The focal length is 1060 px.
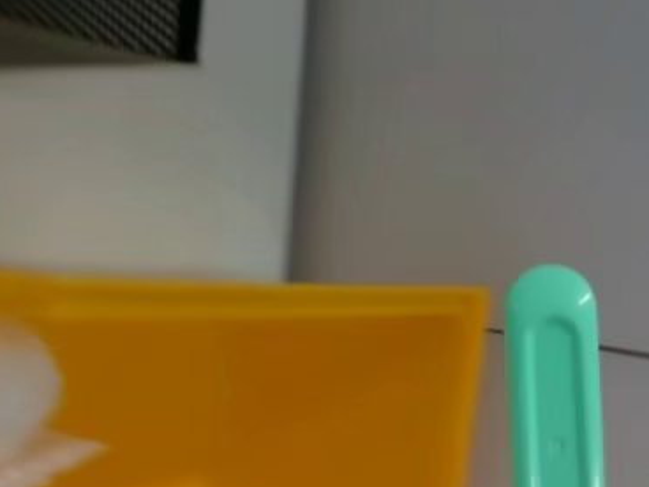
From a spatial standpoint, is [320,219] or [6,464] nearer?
[6,464]

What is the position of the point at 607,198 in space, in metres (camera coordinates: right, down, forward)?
(0.101, -0.016, 0.388)

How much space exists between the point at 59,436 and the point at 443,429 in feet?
0.43

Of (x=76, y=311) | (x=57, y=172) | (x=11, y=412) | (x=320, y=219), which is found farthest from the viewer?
(x=320, y=219)

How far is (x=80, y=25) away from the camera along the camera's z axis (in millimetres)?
265

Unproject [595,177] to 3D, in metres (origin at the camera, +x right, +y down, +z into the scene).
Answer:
(0.098, -0.024, 0.391)

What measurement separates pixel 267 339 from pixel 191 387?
36 millimetres

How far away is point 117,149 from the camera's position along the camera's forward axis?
387 mm

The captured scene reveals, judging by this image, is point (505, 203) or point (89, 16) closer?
point (89, 16)

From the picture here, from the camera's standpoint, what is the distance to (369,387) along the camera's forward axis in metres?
0.39

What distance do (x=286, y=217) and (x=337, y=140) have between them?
4.1 centimetres

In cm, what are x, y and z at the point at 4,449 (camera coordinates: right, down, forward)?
(-9.0, 5.8, 29.8)

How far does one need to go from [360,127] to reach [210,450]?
150 mm

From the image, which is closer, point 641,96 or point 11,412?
point 11,412

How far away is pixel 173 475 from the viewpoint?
0.41 metres

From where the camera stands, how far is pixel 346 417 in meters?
0.40

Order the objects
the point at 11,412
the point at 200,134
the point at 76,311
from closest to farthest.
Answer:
the point at 76,311
the point at 11,412
the point at 200,134

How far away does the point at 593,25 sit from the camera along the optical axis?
391 millimetres

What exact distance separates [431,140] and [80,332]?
161 mm

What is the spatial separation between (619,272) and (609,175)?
0.04 meters

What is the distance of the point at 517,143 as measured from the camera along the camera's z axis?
0.41 metres

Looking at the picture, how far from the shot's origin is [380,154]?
1.486 feet

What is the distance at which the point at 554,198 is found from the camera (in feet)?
1.32
